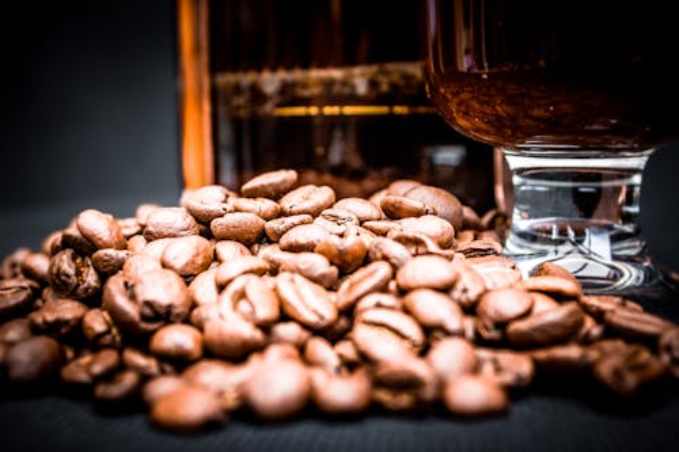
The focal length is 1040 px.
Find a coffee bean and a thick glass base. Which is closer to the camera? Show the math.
Coffee bean: pixel (546, 326), depth: about 14.8 cm
Thick glass base: pixel (581, 217), depth: about 19.2 cm
Depths: 14.8 < 19.2
Closer: coffee bean
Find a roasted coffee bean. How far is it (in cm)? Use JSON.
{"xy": [147, 300], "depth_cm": 15.3}
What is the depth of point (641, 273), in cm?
18.9
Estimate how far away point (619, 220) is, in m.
0.19
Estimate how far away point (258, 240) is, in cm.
17.9
